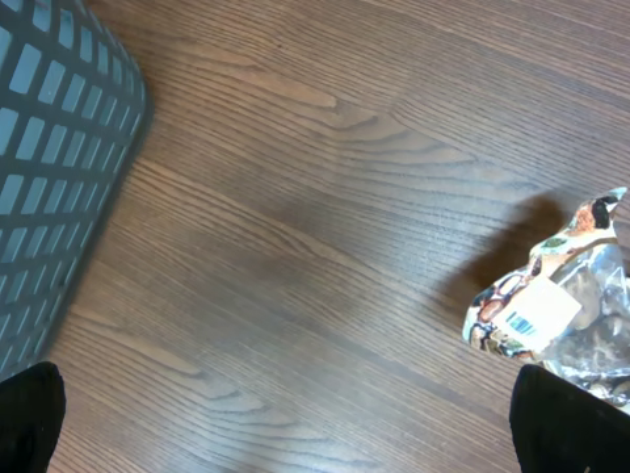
1. Estimate how much forward motion is left before the fingertips draw level with the grey basket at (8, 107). Tell me briefly.
About 0.174 metres, forward only.
2. Side offset from my fingertips to the grey basket? Tell me briefly.
0.154 metres to the left, approximately.
